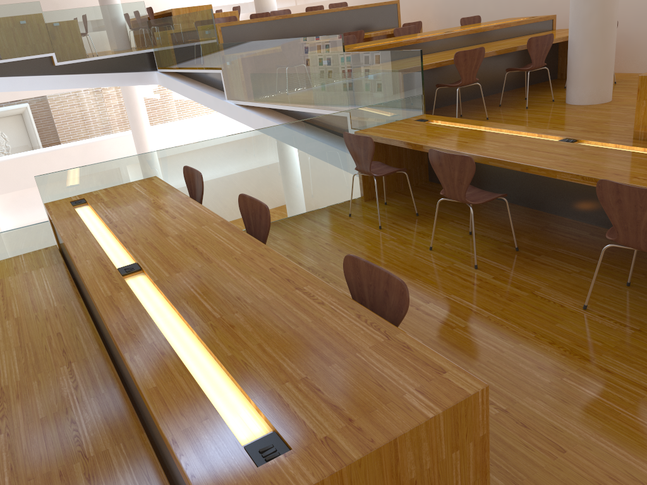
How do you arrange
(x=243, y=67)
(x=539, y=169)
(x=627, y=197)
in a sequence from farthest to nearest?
(x=243, y=67), (x=539, y=169), (x=627, y=197)

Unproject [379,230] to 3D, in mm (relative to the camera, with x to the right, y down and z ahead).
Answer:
(416, -87, 4166)

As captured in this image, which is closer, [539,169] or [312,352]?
[312,352]

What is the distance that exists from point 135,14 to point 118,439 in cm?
914

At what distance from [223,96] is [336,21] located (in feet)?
6.94

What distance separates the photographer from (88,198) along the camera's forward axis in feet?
12.1

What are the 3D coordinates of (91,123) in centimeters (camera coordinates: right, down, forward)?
(-576, -296, 1390)

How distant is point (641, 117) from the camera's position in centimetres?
335

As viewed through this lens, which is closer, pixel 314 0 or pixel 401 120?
pixel 401 120

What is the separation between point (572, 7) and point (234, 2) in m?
11.2

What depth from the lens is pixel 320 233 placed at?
14.0 feet

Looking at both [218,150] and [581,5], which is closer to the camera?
[218,150]

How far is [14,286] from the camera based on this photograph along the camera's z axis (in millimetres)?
3273

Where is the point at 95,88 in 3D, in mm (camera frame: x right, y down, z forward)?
(-5586, -3773, 13741)

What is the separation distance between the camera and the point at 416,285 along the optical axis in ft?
10.8

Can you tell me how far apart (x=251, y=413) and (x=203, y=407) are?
0.13 m

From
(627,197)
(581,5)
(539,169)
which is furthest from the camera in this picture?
(581,5)

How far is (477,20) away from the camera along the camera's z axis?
307 inches

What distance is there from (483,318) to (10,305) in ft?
8.28

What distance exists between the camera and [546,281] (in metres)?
3.16

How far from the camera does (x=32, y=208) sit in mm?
13903

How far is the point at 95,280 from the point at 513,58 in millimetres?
5987

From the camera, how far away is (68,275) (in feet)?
10.9
